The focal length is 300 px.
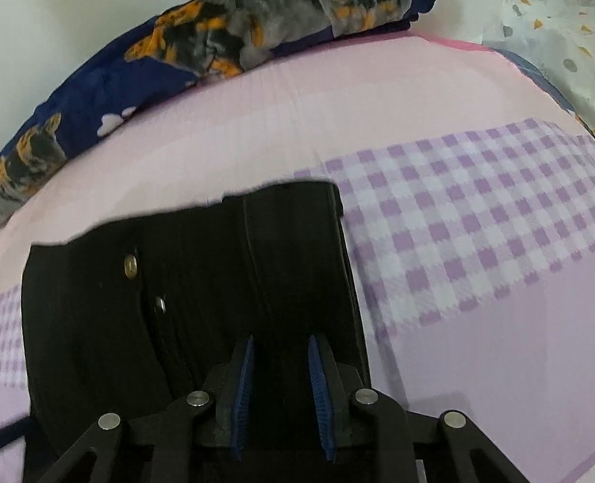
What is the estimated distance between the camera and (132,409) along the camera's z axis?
0.379 ft

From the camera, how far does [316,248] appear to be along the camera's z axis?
119 millimetres

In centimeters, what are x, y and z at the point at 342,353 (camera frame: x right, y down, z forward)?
(1.9, 4.5, 11.3)

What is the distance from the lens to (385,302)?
15.3 centimetres

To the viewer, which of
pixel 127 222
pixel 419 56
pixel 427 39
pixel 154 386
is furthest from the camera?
pixel 427 39

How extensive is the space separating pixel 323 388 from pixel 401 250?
108 mm

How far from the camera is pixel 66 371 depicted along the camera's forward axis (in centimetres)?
12.6

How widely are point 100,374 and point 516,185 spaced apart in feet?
0.97

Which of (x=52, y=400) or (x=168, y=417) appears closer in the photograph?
(x=168, y=417)

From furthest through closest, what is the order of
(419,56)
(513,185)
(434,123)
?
(419,56)
(434,123)
(513,185)

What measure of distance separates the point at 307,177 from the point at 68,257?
181 millimetres

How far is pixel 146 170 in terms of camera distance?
28.3 centimetres

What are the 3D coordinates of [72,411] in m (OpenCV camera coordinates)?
(-0.134, 0.100, 0.117)

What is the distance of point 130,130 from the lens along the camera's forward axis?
35.5 centimetres

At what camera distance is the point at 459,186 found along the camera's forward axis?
0.603ft

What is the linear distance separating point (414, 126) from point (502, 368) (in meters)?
0.20

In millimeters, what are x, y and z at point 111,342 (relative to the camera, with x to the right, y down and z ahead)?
(-97, 51, 127)

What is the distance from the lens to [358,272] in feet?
0.55

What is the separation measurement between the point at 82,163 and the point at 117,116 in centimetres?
9.0

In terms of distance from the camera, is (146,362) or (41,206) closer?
(146,362)

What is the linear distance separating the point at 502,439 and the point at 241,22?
1.509 ft

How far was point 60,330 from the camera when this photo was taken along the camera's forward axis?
0.445 feet

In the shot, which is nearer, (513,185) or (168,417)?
(168,417)
